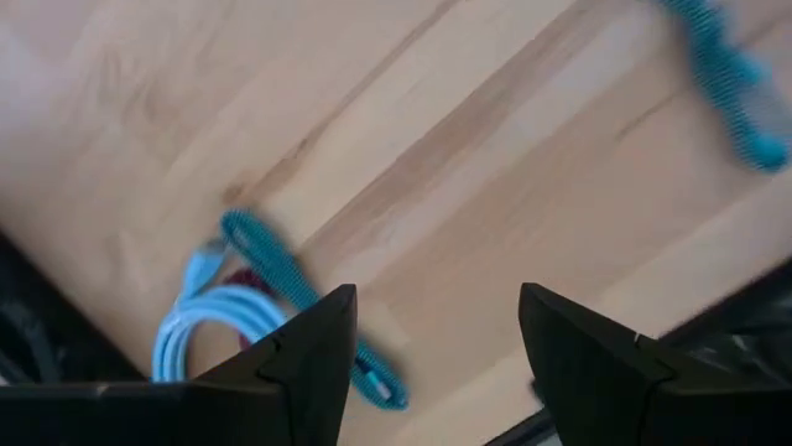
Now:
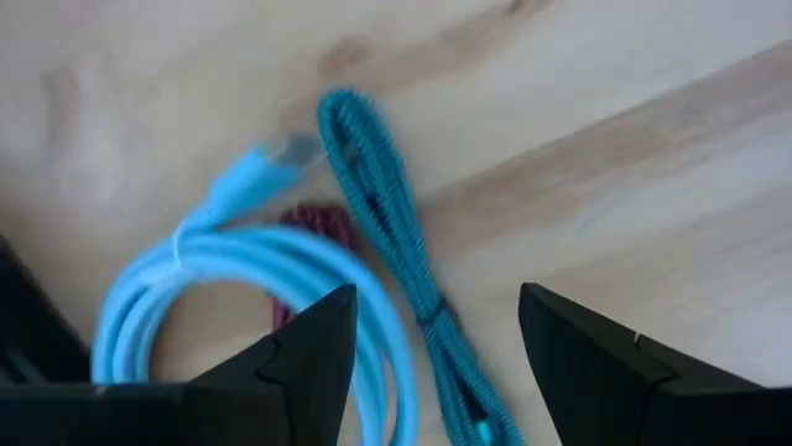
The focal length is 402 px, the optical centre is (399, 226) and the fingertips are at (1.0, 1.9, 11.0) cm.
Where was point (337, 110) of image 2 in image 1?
[227, 225]
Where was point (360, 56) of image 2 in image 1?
[240, 190]
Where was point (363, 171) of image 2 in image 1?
[252, 251]
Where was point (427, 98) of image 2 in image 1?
[278, 201]
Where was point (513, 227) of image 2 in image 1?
[348, 253]
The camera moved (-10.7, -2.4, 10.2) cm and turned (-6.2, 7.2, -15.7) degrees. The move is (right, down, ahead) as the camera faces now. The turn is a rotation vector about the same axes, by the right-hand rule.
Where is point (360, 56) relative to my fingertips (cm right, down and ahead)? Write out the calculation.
In image 1: (240, 190)
Lens distortion: small
Corrected for the turn = (240, 190) rotated by (6.2, -7.2, 15.7) degrees = (198, 90)
Disparity in x = 198 - 360 = -162 px
Pixels from centre = 198 - 399 = -201 px
Depth = (focal length * move right - pixels from centre * move ahead) / disparity = (402 * (-10.7) - (-201) * 10.2) / (-162) = (-4301.4 - (-2050.2)) / (-162) = -2251.2 / (-162) = 13.9 cm
Right of the camera = (x - centre x) * depth / focal length = (360 - 399) * 13.9 / 402 = -1.3 cm
Down from the camera = (y - centre y) * depth / focal length = (56 - 226) * 13.9 / 402 = -5.9 cm
From the fingertips = (right, down, depth) - fingertips = (-1.3, -5.9, 13.9) - (1.0, 1.9, 11.0) = (-2.3, -7.8, 2.9) cm
Would closing now pinch that exact spot? no
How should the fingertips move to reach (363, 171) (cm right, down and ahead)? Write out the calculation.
In image 1: (252, 251)
Lens distortion: small
Corrected for the turn = (252, 251) rotated by (6.2, -7.2, 15.7) degrees = (196, 158)
Disparity in x = 196 - 363 = -167 px
Pixels from centre = 196 - 399 = -203 px
Depth = (focal length * move right - pixels from centre * move ahead) / disparity = (402 * (-10.7) - (-203) * 10.2) / (-167) = (-4301.4 - (-2070.6)) / (-167) = -2230.8 / (-167) = 13.4 cm
Right of the camera = (x - centre x) * depth / focal length = (363 - 399) * 13.4 / 402 = -1.2 cm
Down from the camera = (y - centre y) * depth / focal length = (171 - 226) * 13.4 / 402 = -1.8 cm
From the fingertips = (right, down, depth) - fingertips = (-1.2, -1.8, 13.4) - (1.0, 1.9, 11.0) = (-2.2, -3.7, 2.4) cm
Would closing now pinch that exact spot? no
